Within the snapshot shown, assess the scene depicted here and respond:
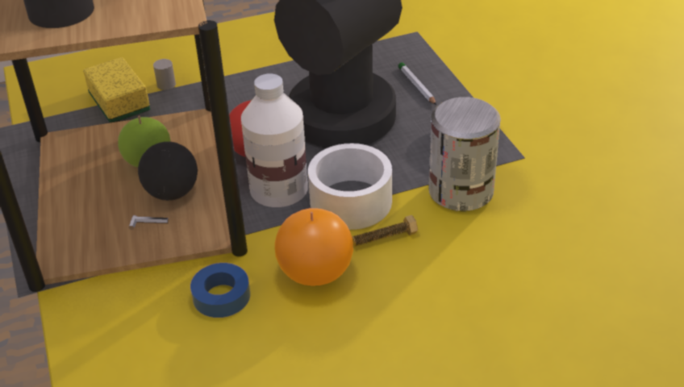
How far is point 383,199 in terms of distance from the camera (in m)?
1.05

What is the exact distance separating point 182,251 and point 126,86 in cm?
29.4

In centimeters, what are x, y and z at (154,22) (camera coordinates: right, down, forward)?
(-16.9, -15.4, 86.4)

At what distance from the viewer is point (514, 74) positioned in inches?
50.46

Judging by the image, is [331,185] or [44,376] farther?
[44,376]

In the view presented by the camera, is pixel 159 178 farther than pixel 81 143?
No

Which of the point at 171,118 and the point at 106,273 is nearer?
the point at 106,273

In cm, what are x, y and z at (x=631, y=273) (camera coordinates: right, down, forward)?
(30.1, 8.3, 99.6)

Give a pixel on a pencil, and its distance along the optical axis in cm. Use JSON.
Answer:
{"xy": [416, 82], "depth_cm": 125.8}

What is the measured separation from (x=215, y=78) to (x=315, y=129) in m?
0.28

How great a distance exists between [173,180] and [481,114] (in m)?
0.34

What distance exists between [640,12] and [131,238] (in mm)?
810

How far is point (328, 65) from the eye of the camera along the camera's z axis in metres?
1.09

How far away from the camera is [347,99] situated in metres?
1.15

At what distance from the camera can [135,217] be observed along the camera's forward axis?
1.07 metres

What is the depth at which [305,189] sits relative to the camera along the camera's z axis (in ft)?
3.62

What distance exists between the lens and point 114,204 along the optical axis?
1.09 m

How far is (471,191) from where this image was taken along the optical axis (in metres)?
1.05
